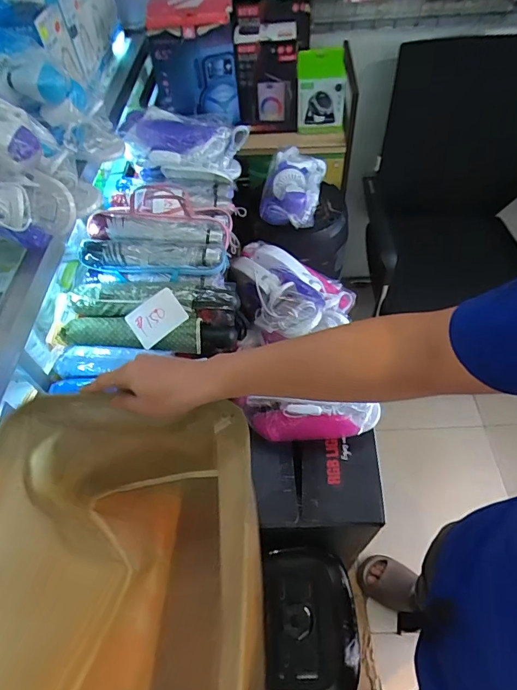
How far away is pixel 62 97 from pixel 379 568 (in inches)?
53.47

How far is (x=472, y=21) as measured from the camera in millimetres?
1204

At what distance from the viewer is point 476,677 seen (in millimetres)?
348

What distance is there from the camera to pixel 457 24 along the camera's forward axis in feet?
4.150

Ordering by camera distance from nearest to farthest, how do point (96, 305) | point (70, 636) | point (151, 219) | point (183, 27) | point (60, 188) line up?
point (70, 636), point (60, 188), point (96, 305), point (151, 219), point (183, 27)

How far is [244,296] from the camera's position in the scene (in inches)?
36.01

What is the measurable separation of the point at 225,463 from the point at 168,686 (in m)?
0.297

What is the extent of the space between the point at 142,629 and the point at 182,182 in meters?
0.781

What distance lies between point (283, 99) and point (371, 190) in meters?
0.427

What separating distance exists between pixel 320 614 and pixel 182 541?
275mm

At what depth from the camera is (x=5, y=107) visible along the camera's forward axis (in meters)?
0.604

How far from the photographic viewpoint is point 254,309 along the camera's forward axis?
0.905m

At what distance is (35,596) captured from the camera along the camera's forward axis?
456 millimetres

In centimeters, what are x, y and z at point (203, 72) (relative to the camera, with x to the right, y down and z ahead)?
(-13.2, -64.8, 101.8)

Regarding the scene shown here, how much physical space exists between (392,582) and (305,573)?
621mm

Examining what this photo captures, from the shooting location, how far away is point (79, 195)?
2.298 ft

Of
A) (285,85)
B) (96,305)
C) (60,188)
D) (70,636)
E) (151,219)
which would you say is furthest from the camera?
(285,85)

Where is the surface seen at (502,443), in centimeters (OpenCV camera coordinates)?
(75.8, 30.6, 132.8)

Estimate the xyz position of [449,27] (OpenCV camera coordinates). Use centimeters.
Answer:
(56.3, -93.9, 126.4)

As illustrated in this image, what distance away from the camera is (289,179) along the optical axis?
3.199 ft

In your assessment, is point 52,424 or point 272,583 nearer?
point 52,424

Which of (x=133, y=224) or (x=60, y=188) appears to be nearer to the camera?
(x=60, y=188)

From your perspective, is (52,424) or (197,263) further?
(197,263)
